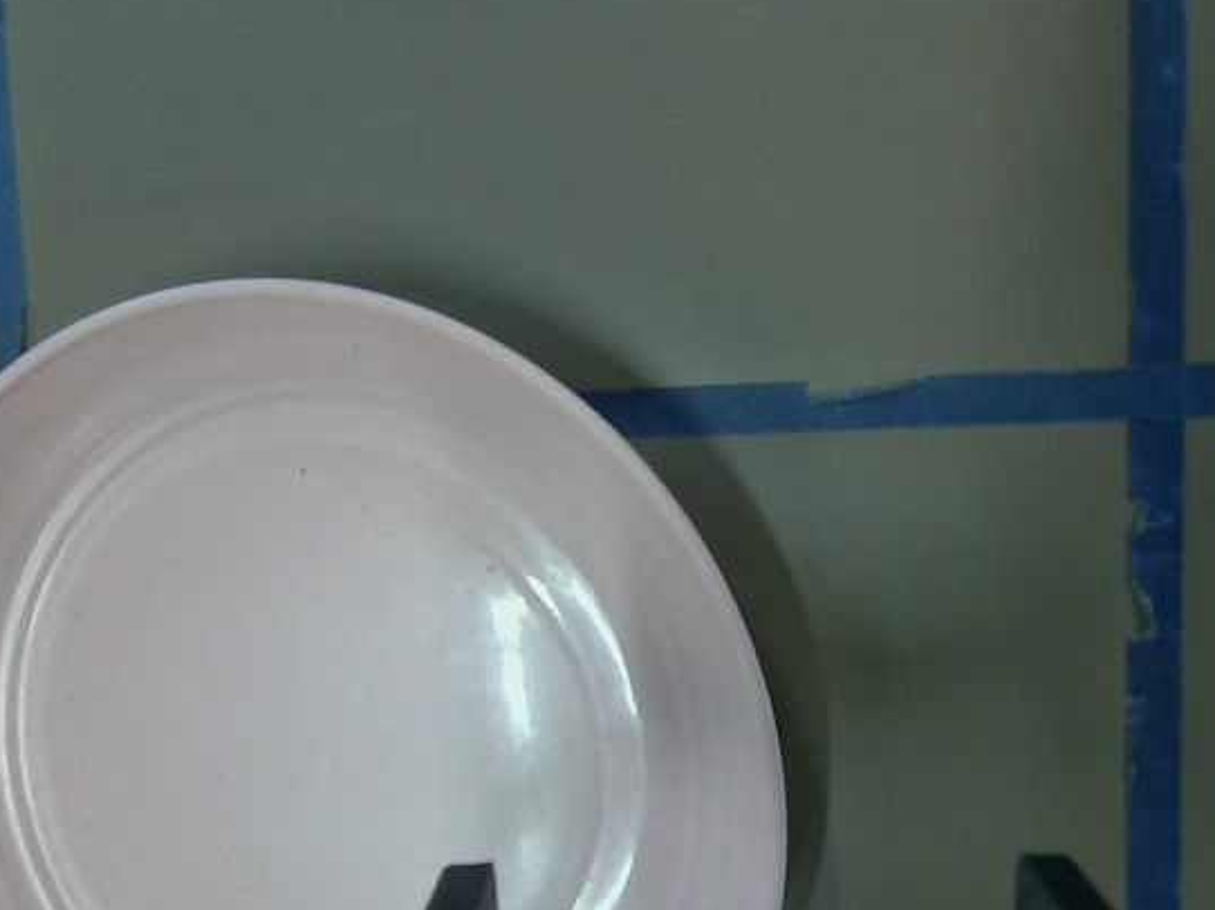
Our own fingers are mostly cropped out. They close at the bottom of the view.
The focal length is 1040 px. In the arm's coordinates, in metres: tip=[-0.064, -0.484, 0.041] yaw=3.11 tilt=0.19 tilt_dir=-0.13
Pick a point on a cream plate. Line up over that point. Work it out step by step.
Cream plate: at (330, 613)
Going straight down, the gripper lands at: (772, 815)
Gap right in the picture ~ -0.094 m
Gap up in the picture ~ 0.035 m
Picture right, in the arm's axes = (cos(yaw), sin(yaw)) = (cos(3.11), sin(3.11)) = (-1.000, 0.032)
Picture up, in the arm's axes = (-sin(yaw), cos(yaw)) = (-0.032, -1.000)
Move = gap right * picture right + gap up * picture up = -0.094 * (-1.000, 0.032) + 0.035 * (-0.032, -1.000) = (0.093, -0.038) m
Target = tip + move = (-0.064, -0.484) + (0.093, -0.038) = (0.029, -0.522) m
Length of the move = sqrt(0.093**2 + (-0.038)**2) = 0.100 m
Lined up before moving (within 0.02 m)? 0.100 >= 0.02, so no
